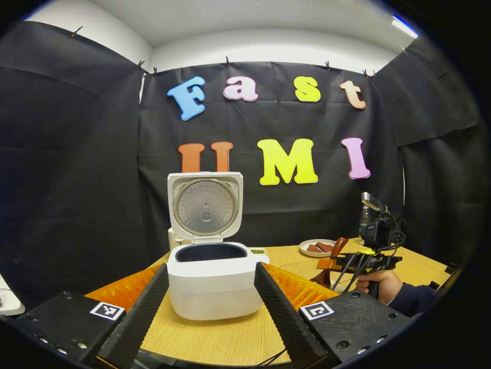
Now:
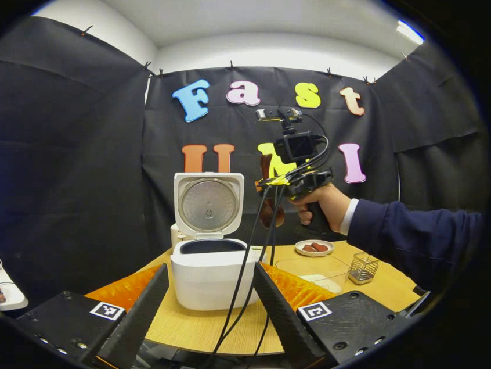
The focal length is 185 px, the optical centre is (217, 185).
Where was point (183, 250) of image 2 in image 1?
[179, 255]
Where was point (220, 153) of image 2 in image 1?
[218, 151]
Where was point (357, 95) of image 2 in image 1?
[357, 88]
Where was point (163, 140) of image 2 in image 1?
[159, 139]
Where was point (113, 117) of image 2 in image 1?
[107, 118]
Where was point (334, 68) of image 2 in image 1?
[332, 62]
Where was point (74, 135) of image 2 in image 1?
[67, 138]
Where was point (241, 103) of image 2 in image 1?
[239, 99]
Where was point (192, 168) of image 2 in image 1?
[190, 168]
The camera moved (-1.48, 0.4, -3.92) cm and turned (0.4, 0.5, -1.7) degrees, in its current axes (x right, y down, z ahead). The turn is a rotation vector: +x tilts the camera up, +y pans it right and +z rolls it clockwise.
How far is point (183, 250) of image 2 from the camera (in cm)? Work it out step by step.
In image 1: (179, 255)
Lens distortion: too large to triangulate
Depth: about 49.6 cm
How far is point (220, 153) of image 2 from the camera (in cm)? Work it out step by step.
In image 1: (218, 151)
Lens distortion: too large to triangulate
Depth: about 110.6 cm
